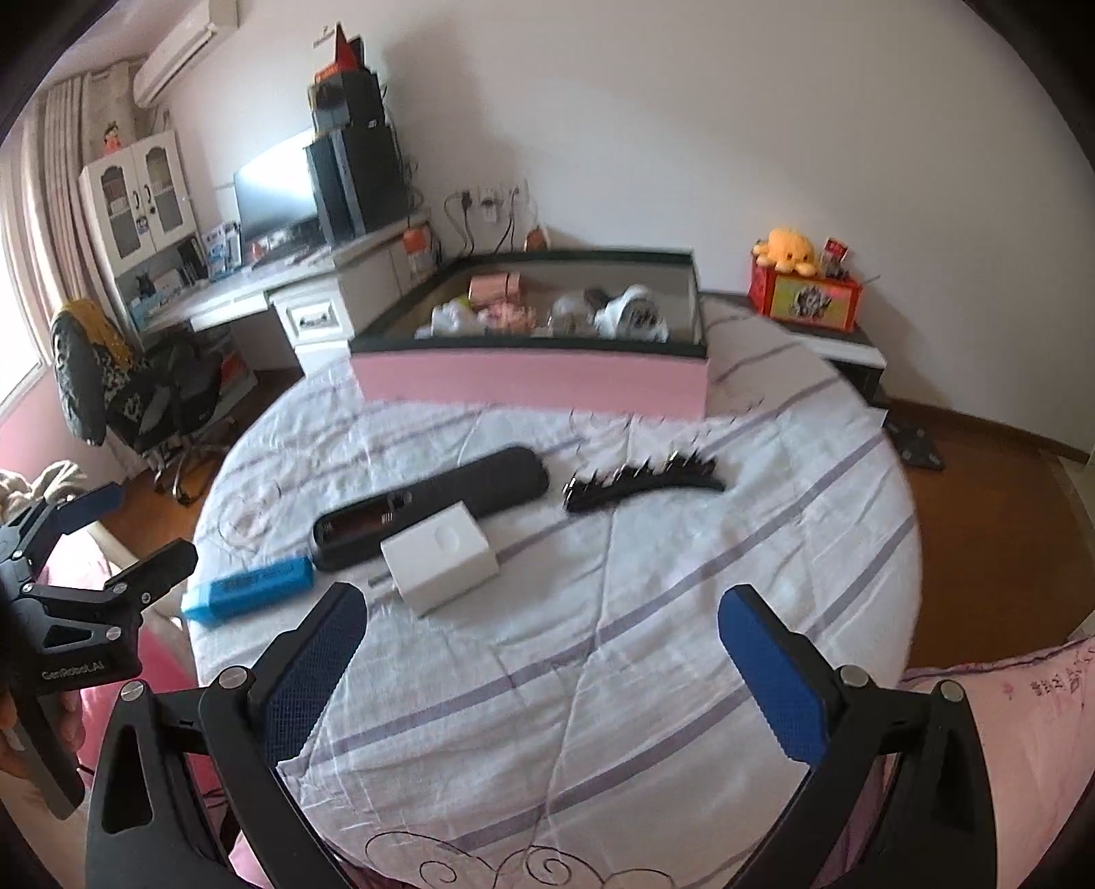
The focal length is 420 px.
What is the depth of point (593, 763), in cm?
13.0
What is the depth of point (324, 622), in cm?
8.5
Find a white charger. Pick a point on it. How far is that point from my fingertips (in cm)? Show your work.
Where the fingertips would meet: pixel (542, 585), depth ≈ 12.9 cm
White charger: pixel (435, 560), depth ≈ 19.3 cm
Forward = object depth − fingertip depth = 19.3 − 12.9 = 6.4 cm
Right of the fingertips ≈ -5.0 cm
Down from the fingertips ≈ 0.7 cm
Total distance = √(forward² + right² + down²) = √(6.4² + (-5.0)² + 0.7²) = 8.2 cm
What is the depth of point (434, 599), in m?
0.19
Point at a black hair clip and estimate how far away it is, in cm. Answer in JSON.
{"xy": [682, 470], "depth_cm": 23.1}
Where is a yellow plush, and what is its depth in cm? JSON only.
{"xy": [788, 251], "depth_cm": 90.0}
